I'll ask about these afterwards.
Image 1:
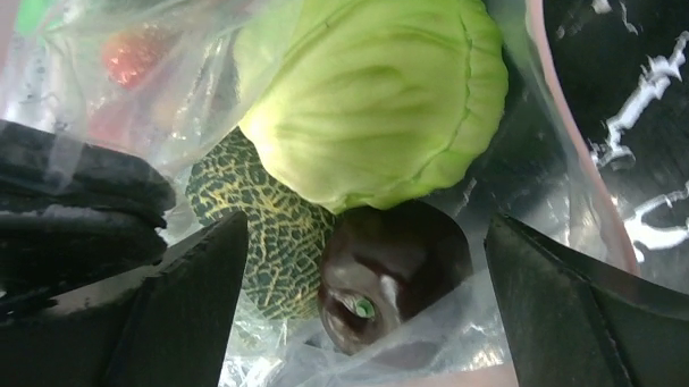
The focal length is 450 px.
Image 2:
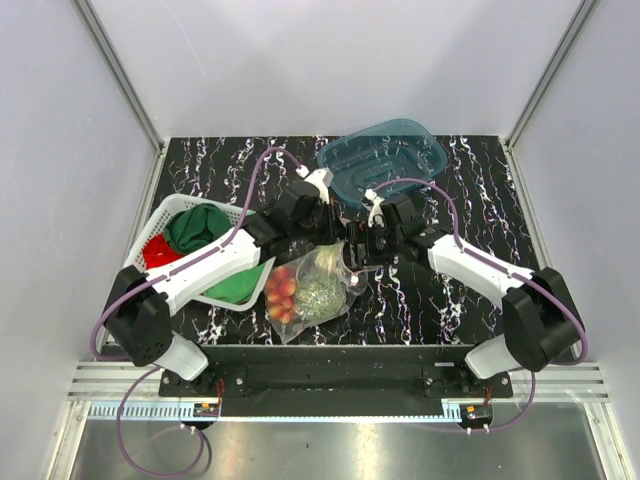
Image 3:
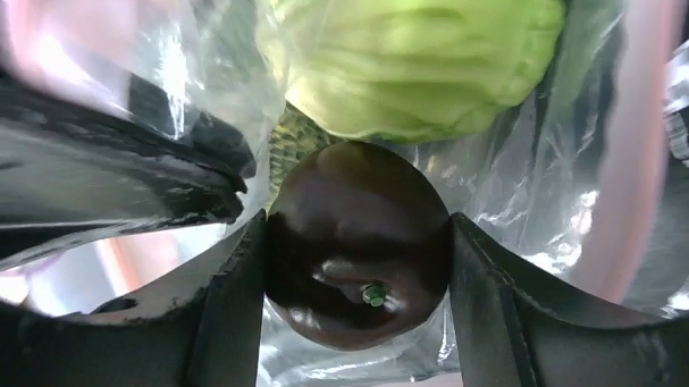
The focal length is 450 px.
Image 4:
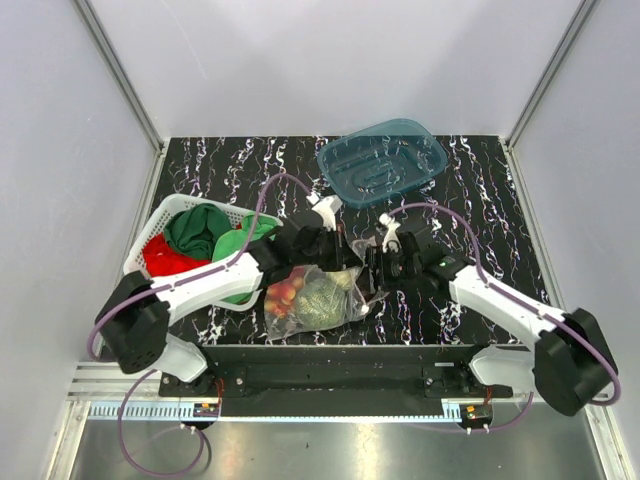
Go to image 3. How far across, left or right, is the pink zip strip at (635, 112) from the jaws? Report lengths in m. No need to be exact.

right by 0.11 m

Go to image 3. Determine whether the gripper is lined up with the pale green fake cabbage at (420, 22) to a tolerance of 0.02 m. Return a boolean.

false

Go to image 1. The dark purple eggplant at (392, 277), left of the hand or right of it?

right

